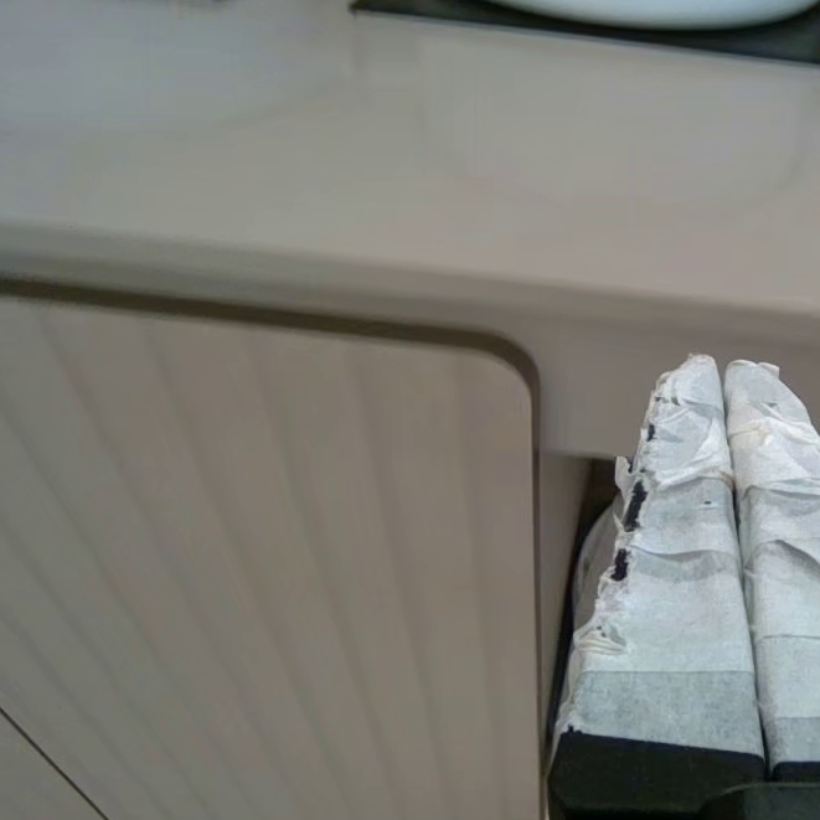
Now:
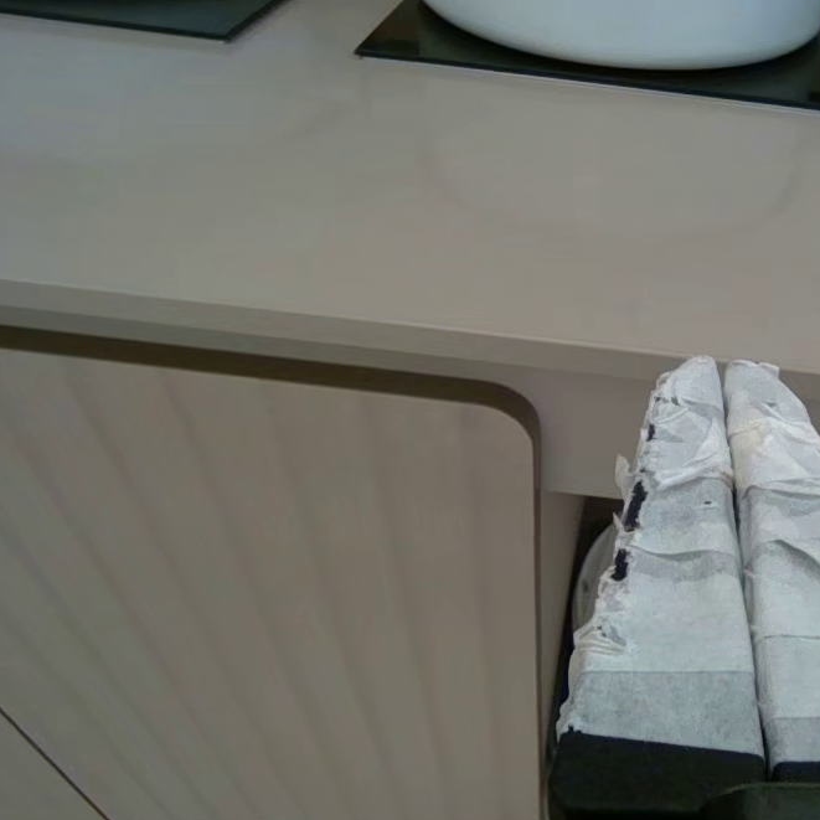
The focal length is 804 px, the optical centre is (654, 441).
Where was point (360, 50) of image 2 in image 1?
[354, 5]
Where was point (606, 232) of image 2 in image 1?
[609, 183]
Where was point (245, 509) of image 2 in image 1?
[236, 474]
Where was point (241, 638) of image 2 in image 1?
[234, 613]
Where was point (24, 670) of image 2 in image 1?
[13, 650]
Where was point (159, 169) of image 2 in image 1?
[146, 120]
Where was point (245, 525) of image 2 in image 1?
[236, 491]
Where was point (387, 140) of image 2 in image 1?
[383, 95]
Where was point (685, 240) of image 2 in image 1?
[691, 191]
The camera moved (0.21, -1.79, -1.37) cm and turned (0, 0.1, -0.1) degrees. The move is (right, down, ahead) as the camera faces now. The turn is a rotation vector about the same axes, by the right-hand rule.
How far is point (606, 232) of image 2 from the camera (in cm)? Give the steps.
In image 1: (609, 183)
Lens distortion: small
Corrected for the turn = (609, 183) rotated by (0, -0.1, 0.1) degrees = (608, 183)
Shift in y = 183 - 232 = -49 px
Pixels from centre = 183 - 441 = -258 px
Depth = (focal length × move down - pixels from centre × move ahead) / shift = (804 × (-1.79) - (-258) × (-1.37)) / (-49) = (-1439.16 - 353.46) / (-49) = -1792.62 / (-49) = 36.6 cm
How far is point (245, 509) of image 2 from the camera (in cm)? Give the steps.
In image 1: (236, 474)
Lens distortion: small
Corrected for the turn = (236, 474) rotated by (0, -0.1, 0.1) degrees = (234, 473)
Shift in y = 473 - 509 = -36 px
Pixels from centre = 473 - 441 = 32 px
Depth = (focal length × move down - pixels from centre × move ahead) / shift = (804 × (-1.79) - 32 × (-1.37)) / (-36) = (-1439.16 - (-43.84)) / (-36) = -1395.32 / (-36) = 38.8 cm
